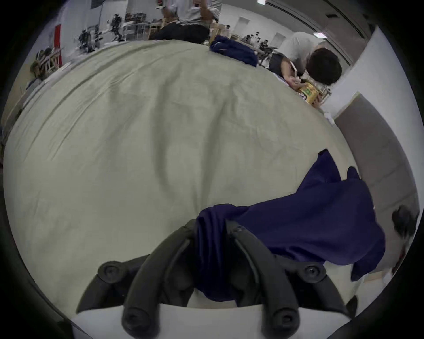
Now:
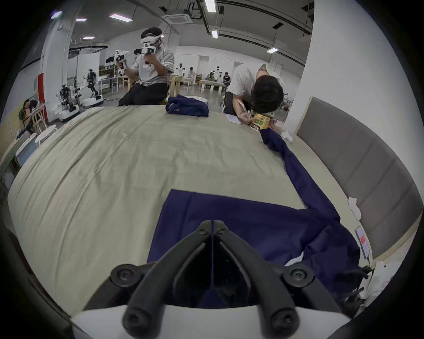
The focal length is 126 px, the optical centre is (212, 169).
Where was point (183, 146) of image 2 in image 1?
[237, 79]
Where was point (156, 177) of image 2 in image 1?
[207, 96]
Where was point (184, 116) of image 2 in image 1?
[230, 57]
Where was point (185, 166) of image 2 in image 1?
[244, 97]
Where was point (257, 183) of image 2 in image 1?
[315, 147]
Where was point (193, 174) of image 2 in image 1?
[255, 108]
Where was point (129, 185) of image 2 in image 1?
[164, 96]
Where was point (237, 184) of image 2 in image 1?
[300, 139]
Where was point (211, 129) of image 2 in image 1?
[262, 77]
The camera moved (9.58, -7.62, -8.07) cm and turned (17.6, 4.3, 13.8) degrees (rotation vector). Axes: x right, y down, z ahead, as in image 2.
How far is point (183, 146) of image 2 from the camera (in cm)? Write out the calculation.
In image 1: (237, 79)
Lens distortion: too large to triangulate
Estimated depth: about 42.8 cm
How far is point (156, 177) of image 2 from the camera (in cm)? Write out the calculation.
In image 1: (207, 96)
Lens distortion: too large to triangulate
Estimated depth: about 30.4 cm
